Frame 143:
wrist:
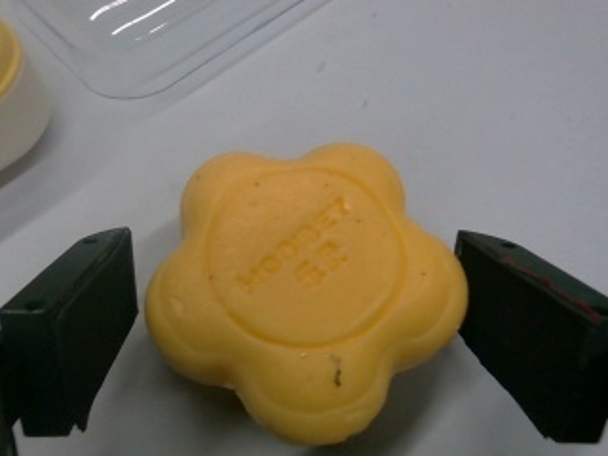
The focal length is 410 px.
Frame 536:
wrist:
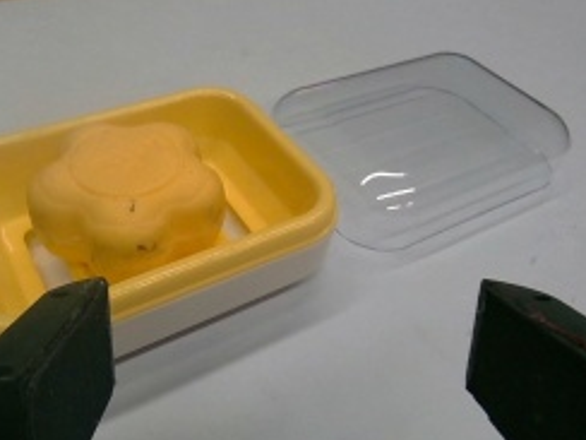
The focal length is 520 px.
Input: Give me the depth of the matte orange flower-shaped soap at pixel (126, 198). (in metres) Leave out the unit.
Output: 0.161
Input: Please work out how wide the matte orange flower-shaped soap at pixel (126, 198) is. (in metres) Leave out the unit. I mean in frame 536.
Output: 0.061
